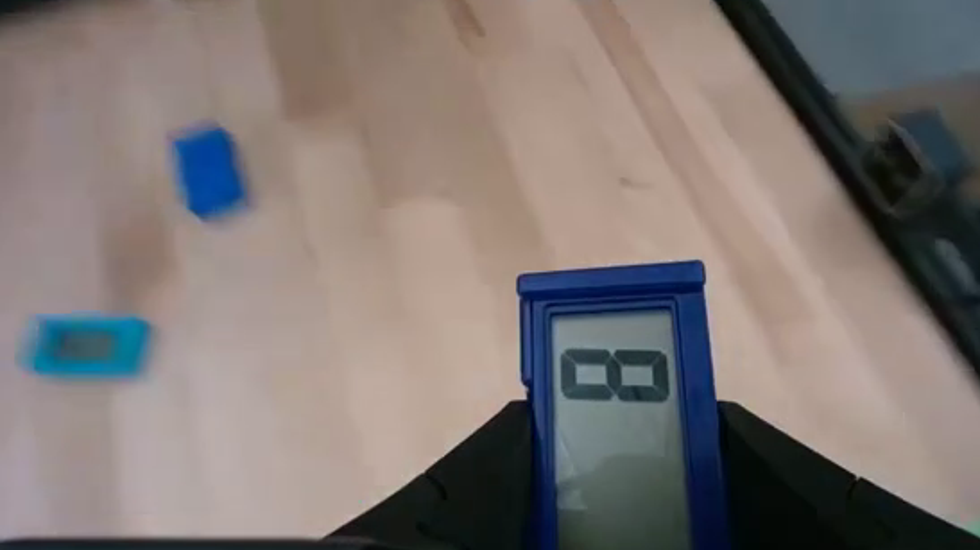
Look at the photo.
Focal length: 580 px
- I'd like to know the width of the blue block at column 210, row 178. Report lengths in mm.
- 39mm
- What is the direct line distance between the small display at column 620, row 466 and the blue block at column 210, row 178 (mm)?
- 403mm
